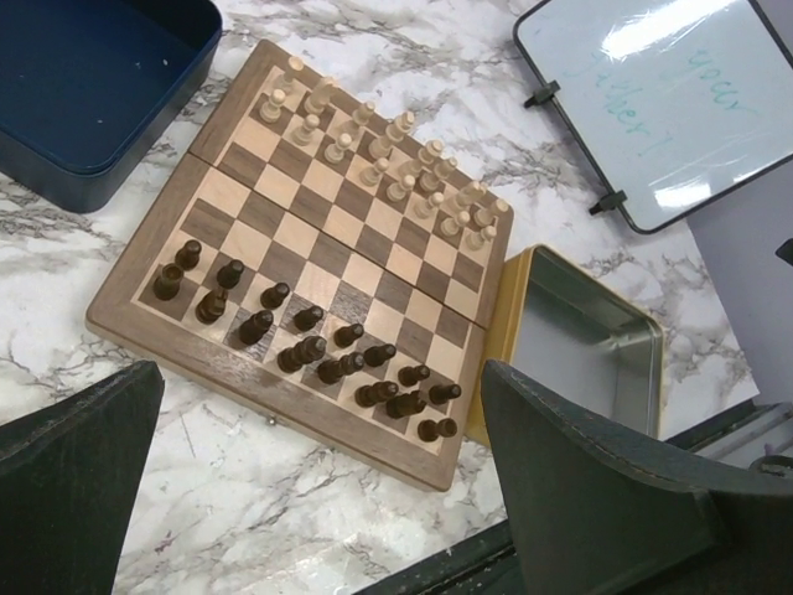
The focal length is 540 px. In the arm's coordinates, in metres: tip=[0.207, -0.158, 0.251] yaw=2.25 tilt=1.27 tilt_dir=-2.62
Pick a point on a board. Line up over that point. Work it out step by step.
Board: at (276, 207)
Going straight down, the gripper lands at: (168, 450)
Gap right in the picture ≈ 0.057 m
Gap up in the picture ≈ 0.181 m
Picture right, in the arm's axes = (cos(yaw), sin(yaw)) = (cos(2.25), sin(2.25)) = (-0.628, 0.778)
Picture up, in the arm's axes = (-sin(yaw), cos(yaw)) = (-0.778, -0.628)
Move = gap right · picture right + gap up · picture up = 0.057 · (-0.628, 0.778) + 0.181 · (-0.778, -0.628) = (-0.177, -0.069) m
Target = tip + move = (0.207, -0.158) + (-0.177, -0.069) = (0.030, -0.227) m
Distance to move = √((-0.177)² + (-0.069)²) = 0.190 m
Lined up already (within 0.02 m)? 0.190 ≥ 0.02, so no
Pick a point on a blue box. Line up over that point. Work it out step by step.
Blue box: at (50, 83)
Going straight down, the gripper lands at: (168, 450)
Gap right in the picture ≈ -0.112 m
Gap up in the picture ≈ 0.253 m
Picture right, in the arm's axes = (cos(yaw), sin(yaw)) = (cos(2.25), sin(2.25)) = (-0.628, 0.778)
Picture up, in the arm's axes = (-sin(yaw), cos(yaw)) = (-0.778, -0.628)
Move = gap right · picture right + gap up · picture up = -0.112 · (-0.628, 0.778) + 0.253 · (-0.778, -0.628) = (-0.126, -0.246) m
Target = tip + move = (0.207, -0.158) + (-0.126, -0.246) = (0.081, -0.404) m
Distance to move = √((-0.126)² + (-0.246)²) = 0.276 m
Lined up already (within 0.02 m)? 0.276 ≥ 0.02, so no
